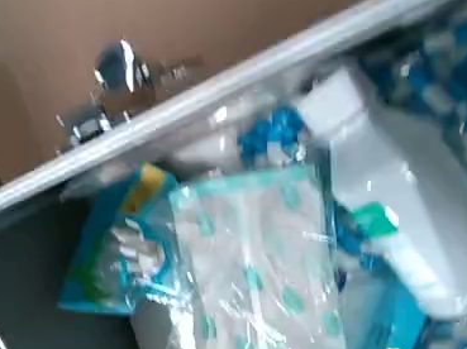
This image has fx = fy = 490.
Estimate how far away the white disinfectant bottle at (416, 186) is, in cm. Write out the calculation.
Physical span ≈ 4.2 cm
Endpoints: (362, 230), (455, 156)
Apparent span = sqrt((455 - 362)^2 + (230 - 156)^2) = 119 px
Distance = focal length * physical span / apparent span = 490 * 4.2 / 119 = 17.3 cm
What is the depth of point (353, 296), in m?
0.212
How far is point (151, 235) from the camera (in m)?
0.242
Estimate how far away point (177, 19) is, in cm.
24.4
